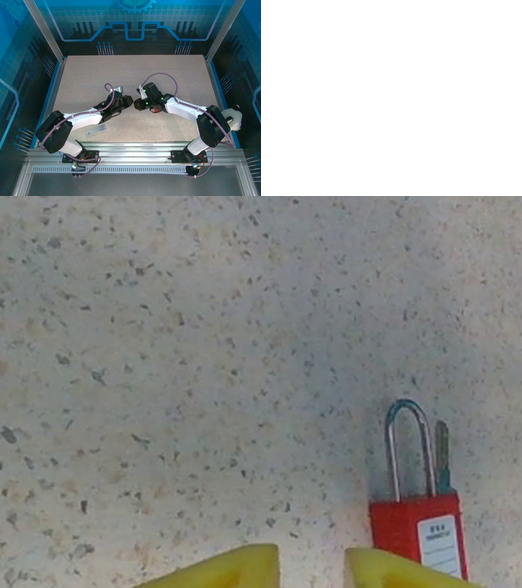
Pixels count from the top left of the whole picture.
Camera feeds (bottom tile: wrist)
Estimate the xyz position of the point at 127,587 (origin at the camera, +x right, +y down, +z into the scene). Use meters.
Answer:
(-0.039, 0.056, 0.198)

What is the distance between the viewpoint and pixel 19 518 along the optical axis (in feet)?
0.589

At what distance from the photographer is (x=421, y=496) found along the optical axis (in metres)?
0.293

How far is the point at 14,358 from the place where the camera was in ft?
0.604

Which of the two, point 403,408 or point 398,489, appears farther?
point 403,408

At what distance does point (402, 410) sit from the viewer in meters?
0.299

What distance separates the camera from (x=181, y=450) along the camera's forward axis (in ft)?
0.710

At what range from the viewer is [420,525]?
0.862ft

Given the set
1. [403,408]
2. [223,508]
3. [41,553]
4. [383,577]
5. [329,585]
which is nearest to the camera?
[383,577]

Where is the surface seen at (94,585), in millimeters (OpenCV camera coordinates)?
(-46, 54, 191)

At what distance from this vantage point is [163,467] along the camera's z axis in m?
0.211

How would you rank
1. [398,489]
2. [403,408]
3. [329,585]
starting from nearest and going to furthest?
1. [329,585]
2. [398,489]
3. [403,408]

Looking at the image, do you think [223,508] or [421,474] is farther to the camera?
[421,474]

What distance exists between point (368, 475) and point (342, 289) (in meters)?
0.081

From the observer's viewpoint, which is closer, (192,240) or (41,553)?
(41,553)

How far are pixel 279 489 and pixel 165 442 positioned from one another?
0.051 meters

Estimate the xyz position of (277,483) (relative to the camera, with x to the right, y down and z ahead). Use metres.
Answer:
(0.006, 0.033, 0.242)

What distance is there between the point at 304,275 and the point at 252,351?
0.151 ft

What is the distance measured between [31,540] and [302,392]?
11.6cm

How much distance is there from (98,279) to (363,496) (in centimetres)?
13.9

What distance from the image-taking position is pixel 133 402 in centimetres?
20.7

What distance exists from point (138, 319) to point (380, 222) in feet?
0.488

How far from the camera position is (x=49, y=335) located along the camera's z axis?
191 mm
